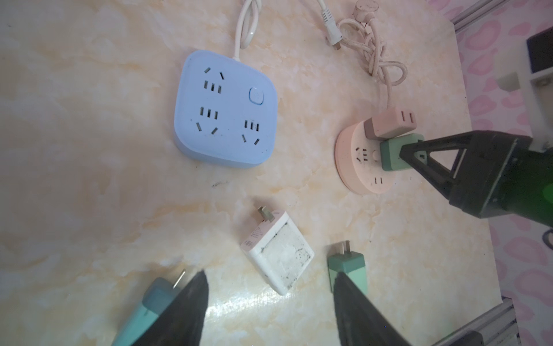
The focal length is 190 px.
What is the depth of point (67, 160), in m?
0.152
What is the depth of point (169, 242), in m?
0.174
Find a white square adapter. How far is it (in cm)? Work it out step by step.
Pixel: (277, 249)
Edge pixels: (254, 265), (299, 230)
Apparent size = √((299 - 254)² + (265 - 230)²) = 57 px
Physical size ≈ 5.4 cm
Depth = focal length · physical size / apparent size = 190 · 5.4 / 57 = 18.0 cm
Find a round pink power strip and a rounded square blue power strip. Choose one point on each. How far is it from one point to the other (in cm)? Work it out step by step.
Round pink power strip: at (363, 176), depth ≈ 25.7 cm
Rounded square blue power strip: at (225, 108), depth ≈ 18.3 cm
Difference across the image ≈ 17.8 cm
Depth difference = 25.7 - 18.3 = 7.4 cm
Total distance = √(difference across the image² + depth difference²) = √(17.8² + 7.4²) = 19.3 cm
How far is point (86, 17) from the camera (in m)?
0.170
